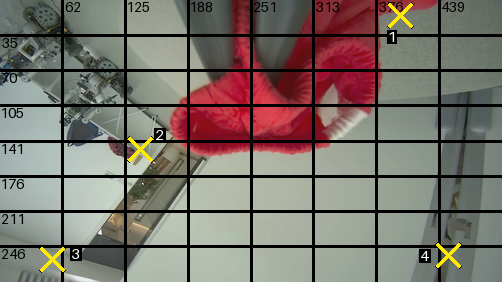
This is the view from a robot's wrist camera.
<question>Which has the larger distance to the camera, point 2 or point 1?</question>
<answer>Point 2</answer>
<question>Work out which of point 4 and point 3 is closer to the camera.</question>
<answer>Point 4</answer>
